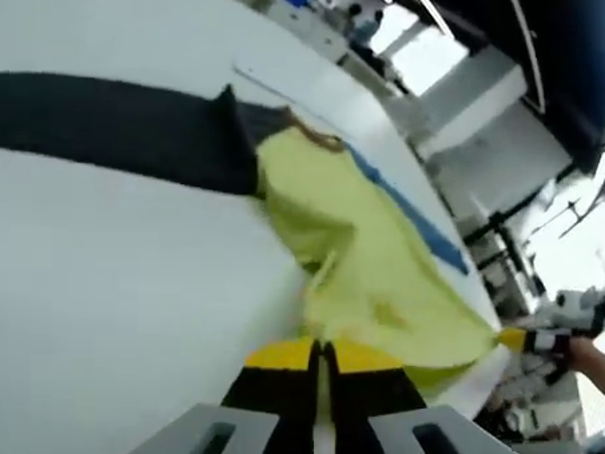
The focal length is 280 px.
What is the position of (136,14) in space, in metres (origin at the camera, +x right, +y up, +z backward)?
(-0.268, 0.328, -0.291)

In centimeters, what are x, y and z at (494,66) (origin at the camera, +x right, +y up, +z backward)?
(287.7, 243.8, -303.7)

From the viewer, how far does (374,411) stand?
63mm

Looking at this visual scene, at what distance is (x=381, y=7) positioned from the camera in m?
4.59

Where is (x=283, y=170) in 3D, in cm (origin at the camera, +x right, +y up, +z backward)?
(-2.0, 6.0, -29.6)

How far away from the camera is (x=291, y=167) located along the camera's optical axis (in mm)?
311

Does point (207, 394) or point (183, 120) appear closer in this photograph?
point (207, 394)

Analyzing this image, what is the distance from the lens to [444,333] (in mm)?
296

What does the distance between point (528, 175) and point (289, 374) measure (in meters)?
4.88

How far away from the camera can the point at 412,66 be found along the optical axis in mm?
4419

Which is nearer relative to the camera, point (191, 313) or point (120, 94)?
point (191, 313)

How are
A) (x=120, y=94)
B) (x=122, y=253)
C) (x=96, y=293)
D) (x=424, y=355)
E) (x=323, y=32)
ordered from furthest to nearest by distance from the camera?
(x=323, y=32) > (x=424, y=355) > (x=120, y=94) > (x=122, y=253) > (x=96, y=293)

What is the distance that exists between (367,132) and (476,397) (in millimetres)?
629

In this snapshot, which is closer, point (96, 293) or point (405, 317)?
point (96, 293)

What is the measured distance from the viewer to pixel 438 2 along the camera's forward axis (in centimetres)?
345.9

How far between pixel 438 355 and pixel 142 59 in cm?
47.9

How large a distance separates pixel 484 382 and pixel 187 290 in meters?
0.50

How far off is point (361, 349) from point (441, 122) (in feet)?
14.31

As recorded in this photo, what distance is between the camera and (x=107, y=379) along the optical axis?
0.10 m

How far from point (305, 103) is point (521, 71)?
4548 millimetres

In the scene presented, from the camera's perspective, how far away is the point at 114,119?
0.619 ft

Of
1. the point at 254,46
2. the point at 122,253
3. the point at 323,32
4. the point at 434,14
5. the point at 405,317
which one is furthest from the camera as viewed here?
the point at 434,14

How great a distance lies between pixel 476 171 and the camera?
395.6cm
